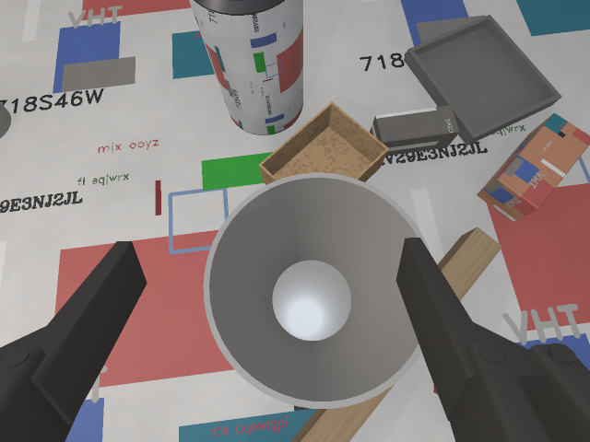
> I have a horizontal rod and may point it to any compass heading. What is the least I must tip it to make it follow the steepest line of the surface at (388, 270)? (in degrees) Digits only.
83
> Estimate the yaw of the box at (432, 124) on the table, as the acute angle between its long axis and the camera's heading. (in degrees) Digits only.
86
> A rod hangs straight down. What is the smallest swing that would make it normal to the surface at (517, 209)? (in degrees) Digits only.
90
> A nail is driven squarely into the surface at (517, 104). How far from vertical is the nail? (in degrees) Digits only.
0
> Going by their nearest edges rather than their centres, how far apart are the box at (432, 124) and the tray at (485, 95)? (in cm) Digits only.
0.8
